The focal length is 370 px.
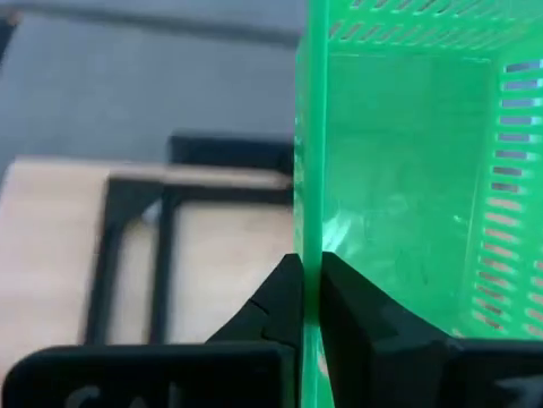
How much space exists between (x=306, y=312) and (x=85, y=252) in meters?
0.34

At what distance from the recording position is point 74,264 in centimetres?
36.4

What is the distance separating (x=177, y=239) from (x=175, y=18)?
5.632ft

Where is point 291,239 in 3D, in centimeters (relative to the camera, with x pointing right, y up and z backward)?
(2.3, -4.1, -42.5)

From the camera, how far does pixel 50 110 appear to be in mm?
1427

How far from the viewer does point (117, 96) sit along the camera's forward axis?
1515 mm

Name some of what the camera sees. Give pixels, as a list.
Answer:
- green basket (304, 245)

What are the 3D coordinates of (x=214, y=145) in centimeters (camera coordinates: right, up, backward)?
(-12.4, 12.6, -79.8)

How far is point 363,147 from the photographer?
193 millimetres

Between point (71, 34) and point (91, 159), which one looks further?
point (71, 34)

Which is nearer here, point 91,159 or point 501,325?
point 501,325

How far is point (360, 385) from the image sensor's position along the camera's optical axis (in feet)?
0.21

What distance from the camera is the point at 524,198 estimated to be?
0.627 ft

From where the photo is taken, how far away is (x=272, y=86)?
5.567 ft

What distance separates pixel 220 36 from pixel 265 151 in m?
1.22

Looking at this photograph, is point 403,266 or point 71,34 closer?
point 403,266

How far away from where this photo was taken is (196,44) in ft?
5.69

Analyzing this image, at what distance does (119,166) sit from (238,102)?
1.27 meters
